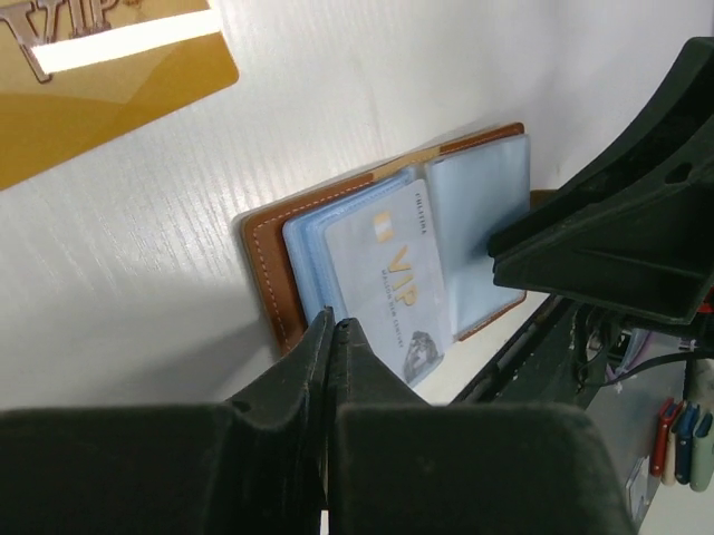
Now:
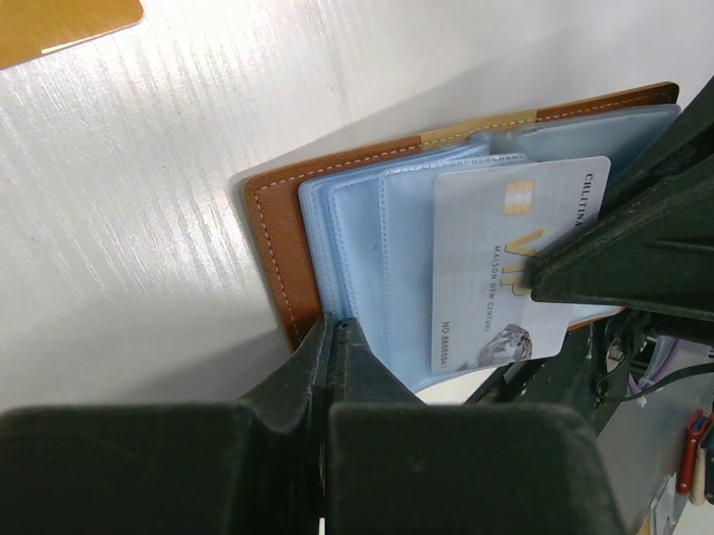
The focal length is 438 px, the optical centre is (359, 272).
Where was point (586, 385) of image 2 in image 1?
[569, 372]
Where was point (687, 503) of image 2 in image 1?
[660, 484]
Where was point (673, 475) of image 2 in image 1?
[646, 458]
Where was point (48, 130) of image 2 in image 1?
[172, 167]
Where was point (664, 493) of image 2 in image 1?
[638, 474]
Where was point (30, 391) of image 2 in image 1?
[152, 367]
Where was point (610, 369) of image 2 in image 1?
[590, 358]
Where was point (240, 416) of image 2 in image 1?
on the gripper
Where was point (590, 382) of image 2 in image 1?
[573, 370]
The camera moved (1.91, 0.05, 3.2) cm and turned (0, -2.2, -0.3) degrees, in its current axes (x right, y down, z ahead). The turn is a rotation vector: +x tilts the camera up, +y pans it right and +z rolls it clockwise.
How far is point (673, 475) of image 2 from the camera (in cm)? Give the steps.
Same point in image 1: (646, 458)
Lens distortion: small
Corrected for the turn = (646, 458) rotated by (0, 2.2, 0.3) degrees = (670, 465)
Disparity in y = 465 − 475 = -10 px
Pixels from centre = 465 − 272 = 193 px
Depth = (focal length × move down − pixels from centre × move ahead) ÷ disparity = (438 × 0.05 − 193 × 3.2) ÷ (-10) = (21.9 − 617.6) ÷ (-10) = -595.7 ÷ (-10) = 59.6 cm
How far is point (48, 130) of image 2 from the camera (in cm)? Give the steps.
Same point in image 1: (172, 167)
Lens distortion: small
Corrected for the turn = (172, 167) rotated by (0, 2.2, 0.3) degrees = (192, 168)
Disparity in x = 192 − 48 = 144 px
Pixels from centre = 192 − 359 = -167 px
Depth = (focal length × move right − pixels from centre × move ahead) ÷ disparity = (438 × 1.91 − (-167) × 3.2) ÷ 144 = (836.58 − (-534.4)) ÷ 144 = 1370.98 ÷ 144 = 9.5 cm
